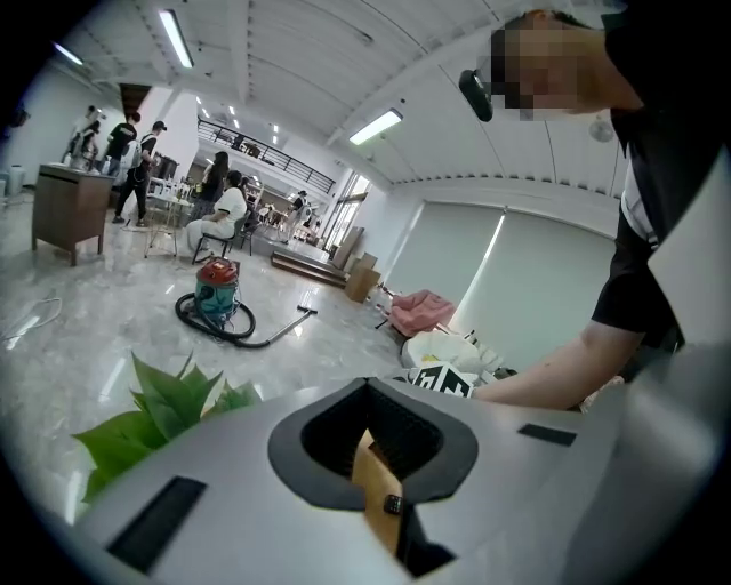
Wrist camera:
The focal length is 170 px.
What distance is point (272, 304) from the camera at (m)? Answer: 1.771 meters
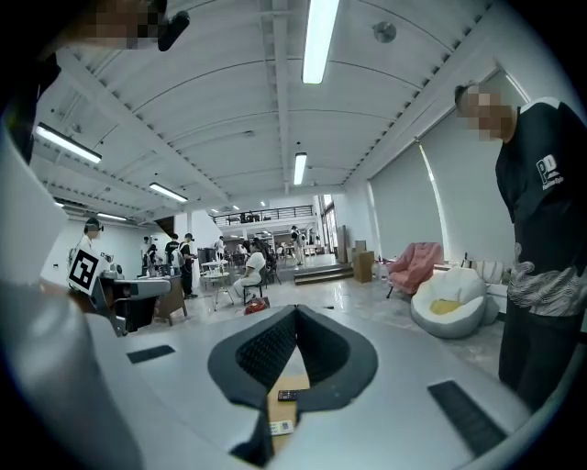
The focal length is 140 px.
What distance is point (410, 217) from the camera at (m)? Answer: 2.117 meters
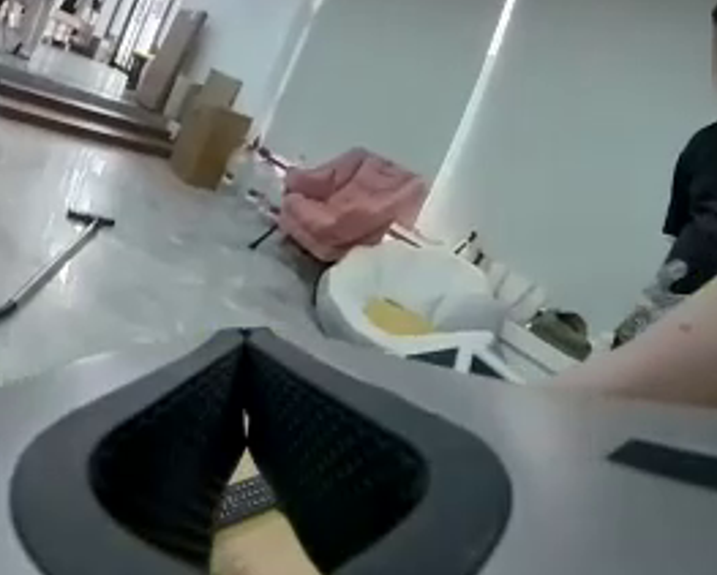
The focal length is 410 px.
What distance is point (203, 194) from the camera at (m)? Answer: 3.038 meters
